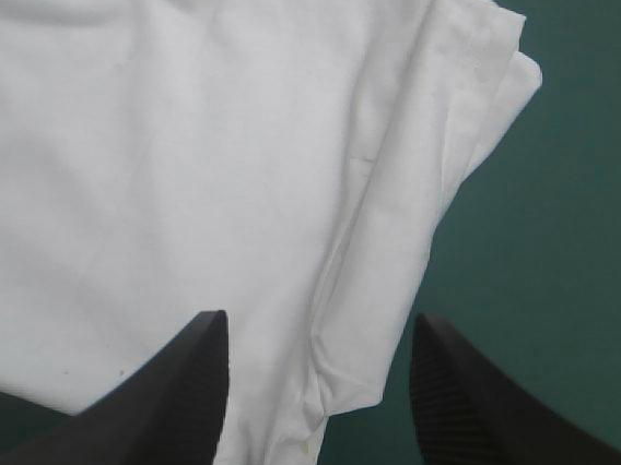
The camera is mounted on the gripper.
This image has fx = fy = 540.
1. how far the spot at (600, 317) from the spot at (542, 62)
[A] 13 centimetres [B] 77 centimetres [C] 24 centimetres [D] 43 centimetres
[A] 13 centimetres
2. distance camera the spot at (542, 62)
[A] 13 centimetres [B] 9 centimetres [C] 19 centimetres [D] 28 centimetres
[D] 28 centimetres
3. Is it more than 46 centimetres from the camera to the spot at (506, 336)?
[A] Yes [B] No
[B] No
